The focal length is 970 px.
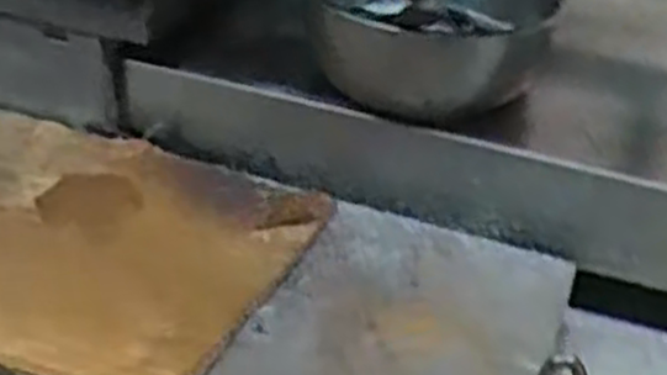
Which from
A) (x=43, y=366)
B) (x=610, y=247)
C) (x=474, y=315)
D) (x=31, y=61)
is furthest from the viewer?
(x=31, y=61)

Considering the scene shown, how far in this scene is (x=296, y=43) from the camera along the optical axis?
27.60 inches

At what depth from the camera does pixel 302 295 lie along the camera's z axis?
56.9cm

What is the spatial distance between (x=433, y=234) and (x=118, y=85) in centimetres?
24.8

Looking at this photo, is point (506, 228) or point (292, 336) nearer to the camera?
point (292, 336)

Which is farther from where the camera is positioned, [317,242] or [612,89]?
[612,89]

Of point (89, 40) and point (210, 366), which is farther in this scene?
point (89, 40)

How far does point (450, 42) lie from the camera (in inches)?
23.35

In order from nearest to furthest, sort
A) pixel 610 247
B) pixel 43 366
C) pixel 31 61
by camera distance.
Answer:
pixel 43 366, pixel 610 247, pixel 31 61

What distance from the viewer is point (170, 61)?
0.696 metres

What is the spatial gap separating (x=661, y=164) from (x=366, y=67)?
207 mm

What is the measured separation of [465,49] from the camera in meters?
0.592

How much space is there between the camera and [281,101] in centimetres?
66.9

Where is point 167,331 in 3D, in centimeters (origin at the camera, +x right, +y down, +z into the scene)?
(-8.8, 7.6, 53.2)

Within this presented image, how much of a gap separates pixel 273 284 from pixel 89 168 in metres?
0.173

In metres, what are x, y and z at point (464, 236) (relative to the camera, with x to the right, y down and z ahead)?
(0.086, 0.032, 0.632)

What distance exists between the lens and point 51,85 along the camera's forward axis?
70.7 cm

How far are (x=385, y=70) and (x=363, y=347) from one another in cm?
18.5

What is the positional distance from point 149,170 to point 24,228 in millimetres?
95

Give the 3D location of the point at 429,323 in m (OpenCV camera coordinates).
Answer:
(0.056, 0.079, 0.561)

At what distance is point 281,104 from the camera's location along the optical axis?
67.0cm

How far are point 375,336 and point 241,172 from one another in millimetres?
192

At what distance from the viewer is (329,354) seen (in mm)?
529
